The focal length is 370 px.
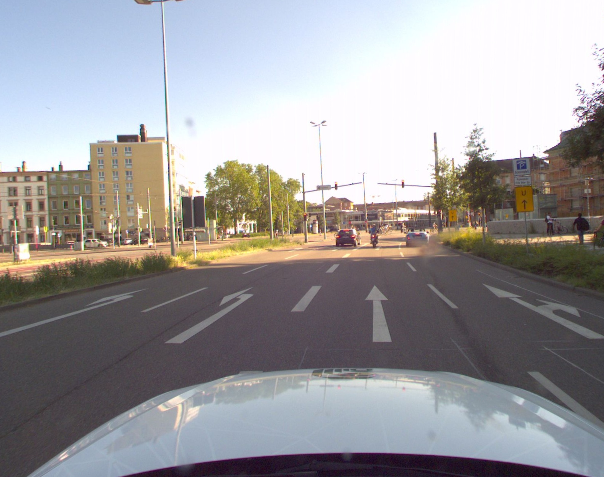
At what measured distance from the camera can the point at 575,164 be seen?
7.50 m

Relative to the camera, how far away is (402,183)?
121 ft

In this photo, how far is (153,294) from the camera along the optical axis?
985 cm

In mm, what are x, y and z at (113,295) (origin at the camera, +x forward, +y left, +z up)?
(9798, 4620, -1400)

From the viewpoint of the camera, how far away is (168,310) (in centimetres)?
779

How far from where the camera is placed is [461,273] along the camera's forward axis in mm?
11508

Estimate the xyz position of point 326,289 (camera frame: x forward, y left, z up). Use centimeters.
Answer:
(934, -65, -127)

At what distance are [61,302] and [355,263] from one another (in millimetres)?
10236

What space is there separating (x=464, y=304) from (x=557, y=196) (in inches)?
2116

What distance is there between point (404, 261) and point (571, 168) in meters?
8.95

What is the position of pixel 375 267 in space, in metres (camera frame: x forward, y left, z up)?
(14.22, -2.88, -1.10)

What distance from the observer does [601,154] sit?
22.7ft

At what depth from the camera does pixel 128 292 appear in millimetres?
10405

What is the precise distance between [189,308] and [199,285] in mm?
3309

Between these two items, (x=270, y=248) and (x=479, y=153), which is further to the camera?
(x=270, y=248)

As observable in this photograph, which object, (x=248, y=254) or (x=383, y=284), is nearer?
(x=383, y=284)

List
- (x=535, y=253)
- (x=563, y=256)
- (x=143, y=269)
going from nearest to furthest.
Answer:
(x=563, y=256)
(x=535, y=253)
(x=143, y=269)

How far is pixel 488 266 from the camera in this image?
13.2 meters

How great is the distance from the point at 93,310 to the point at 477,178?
16528mm

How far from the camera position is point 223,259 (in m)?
19.3

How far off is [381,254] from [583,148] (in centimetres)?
1378

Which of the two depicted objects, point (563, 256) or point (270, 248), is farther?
point (270, 248)

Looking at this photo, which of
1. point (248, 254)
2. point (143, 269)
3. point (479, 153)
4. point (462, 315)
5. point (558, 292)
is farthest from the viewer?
point (248, 254)
